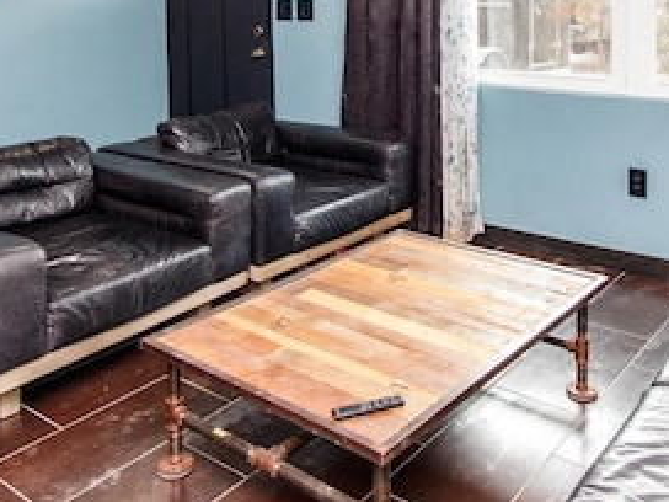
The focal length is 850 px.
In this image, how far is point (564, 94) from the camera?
13.4ft

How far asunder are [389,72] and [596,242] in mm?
1420

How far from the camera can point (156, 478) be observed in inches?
96.4

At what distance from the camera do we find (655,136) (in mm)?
3829

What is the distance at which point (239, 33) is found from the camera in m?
5.37

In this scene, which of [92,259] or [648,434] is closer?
[648,434]

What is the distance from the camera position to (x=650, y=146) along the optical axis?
12.7ft

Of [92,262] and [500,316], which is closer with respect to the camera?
[500,316]

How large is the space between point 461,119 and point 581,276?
1.74 metres

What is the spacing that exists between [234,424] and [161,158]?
5.09 ft

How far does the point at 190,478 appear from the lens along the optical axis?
2.44 meters

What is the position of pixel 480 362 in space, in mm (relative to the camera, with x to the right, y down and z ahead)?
(372, 279, 2172)

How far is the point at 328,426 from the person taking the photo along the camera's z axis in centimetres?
192

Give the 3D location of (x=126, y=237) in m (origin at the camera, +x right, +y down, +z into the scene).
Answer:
(-0.80, -0.06, 3.33)

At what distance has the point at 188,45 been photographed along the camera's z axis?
5.71 meters

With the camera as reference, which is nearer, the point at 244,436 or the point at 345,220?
the point at 244,436

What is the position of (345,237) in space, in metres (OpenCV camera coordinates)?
(0.06, -0.07, 4.12)

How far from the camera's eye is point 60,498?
2375 millimetres

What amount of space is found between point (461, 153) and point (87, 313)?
86.4 inches

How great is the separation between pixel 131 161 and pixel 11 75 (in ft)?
5.50

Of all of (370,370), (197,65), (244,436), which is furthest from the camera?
(197,65)

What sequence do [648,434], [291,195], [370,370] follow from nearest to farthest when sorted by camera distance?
[648,434] → [370,370] → [291,195]

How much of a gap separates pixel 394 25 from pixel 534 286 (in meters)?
2.28
